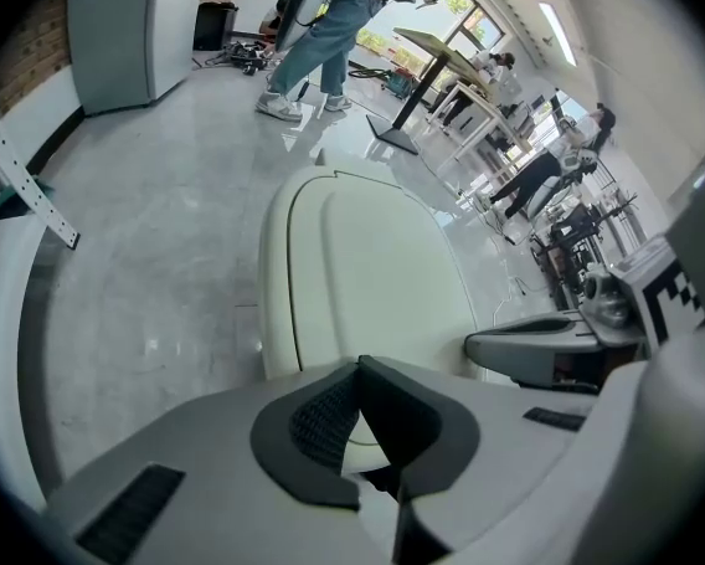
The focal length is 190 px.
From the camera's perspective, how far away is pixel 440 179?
124.0 cm

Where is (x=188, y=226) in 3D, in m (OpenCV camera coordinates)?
(-0.478, -0.155, 0.430)

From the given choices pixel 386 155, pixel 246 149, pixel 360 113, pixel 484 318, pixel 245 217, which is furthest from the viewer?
pixel 360 113

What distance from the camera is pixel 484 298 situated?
92.1 centimetres

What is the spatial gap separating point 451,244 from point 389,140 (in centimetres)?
84.4

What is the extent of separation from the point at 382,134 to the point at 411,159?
27.1cm

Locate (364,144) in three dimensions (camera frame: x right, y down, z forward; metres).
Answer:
(0.068, -0.826, 0.960)

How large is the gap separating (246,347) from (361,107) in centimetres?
187.6

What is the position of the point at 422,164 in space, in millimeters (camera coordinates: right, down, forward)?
(527, -886, 1208)

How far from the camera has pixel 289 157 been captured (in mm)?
677

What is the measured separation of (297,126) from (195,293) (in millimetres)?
930

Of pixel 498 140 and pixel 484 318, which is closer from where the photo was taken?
pixel 484 318

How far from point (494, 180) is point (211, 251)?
149.11 inches

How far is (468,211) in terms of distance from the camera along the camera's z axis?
1.256m

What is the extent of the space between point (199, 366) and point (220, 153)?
732 millimetres

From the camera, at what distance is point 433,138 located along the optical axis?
1.735 meters

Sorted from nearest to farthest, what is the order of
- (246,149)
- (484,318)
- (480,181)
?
(246,149)
(484,318)
(480,181)

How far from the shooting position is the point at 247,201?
0.534 metres

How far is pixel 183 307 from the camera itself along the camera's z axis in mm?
374

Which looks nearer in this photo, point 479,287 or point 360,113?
point 479,287

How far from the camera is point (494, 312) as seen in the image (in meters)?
0.929

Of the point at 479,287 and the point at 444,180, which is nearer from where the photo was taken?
the point at 479,287

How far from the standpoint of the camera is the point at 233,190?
525mm
